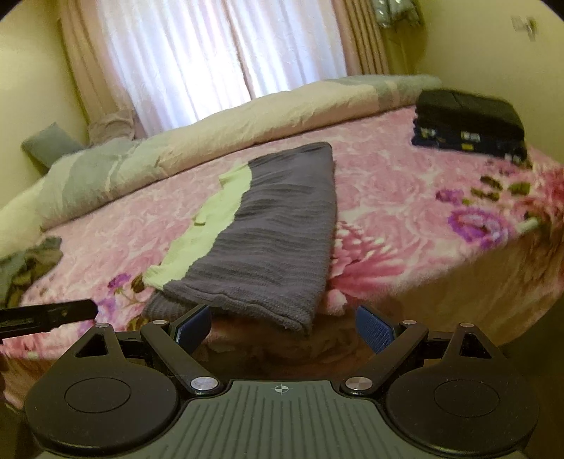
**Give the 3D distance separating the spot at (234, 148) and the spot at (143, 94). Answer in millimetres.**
I'd say 1196 mm.

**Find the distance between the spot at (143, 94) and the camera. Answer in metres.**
Approximately 1.412 m.

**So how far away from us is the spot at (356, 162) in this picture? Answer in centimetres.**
Somewhere near 55.8 cm.

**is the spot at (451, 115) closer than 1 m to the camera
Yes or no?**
yes

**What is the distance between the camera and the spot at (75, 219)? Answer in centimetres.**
Depth: 89.4 cm.

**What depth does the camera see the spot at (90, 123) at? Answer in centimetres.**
Around 139.5 cm.

